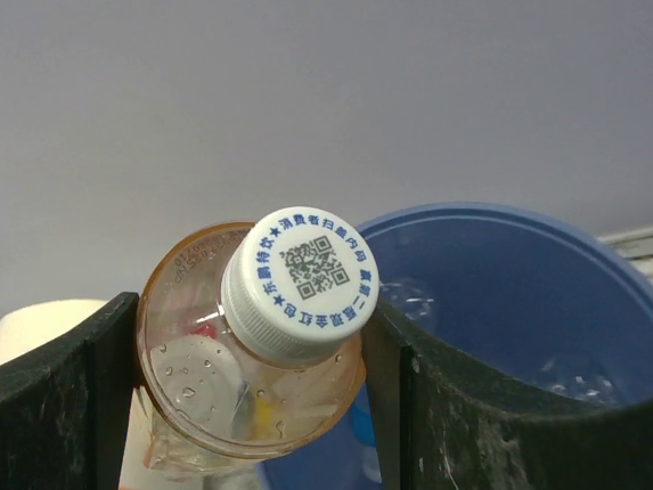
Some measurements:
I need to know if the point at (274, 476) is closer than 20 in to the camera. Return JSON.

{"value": true}

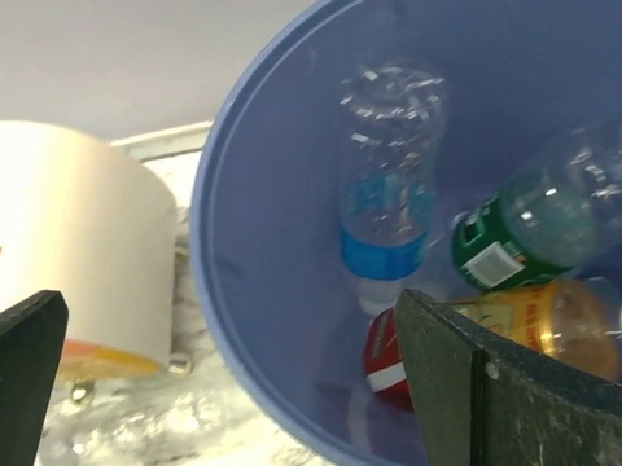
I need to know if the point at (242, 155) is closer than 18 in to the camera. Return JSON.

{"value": true}

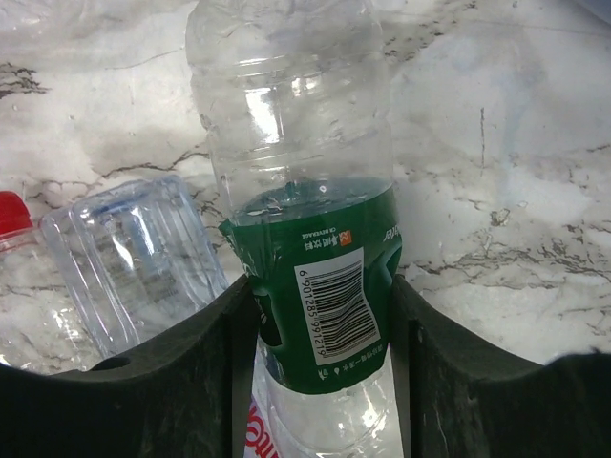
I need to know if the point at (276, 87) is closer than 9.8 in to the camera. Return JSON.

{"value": true}

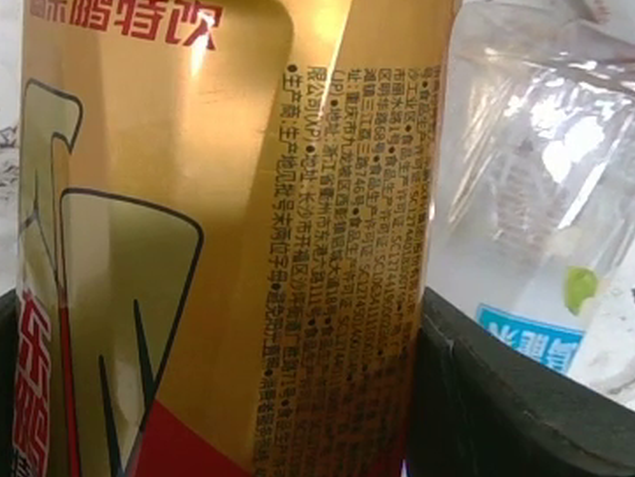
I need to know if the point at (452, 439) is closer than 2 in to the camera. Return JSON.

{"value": false}

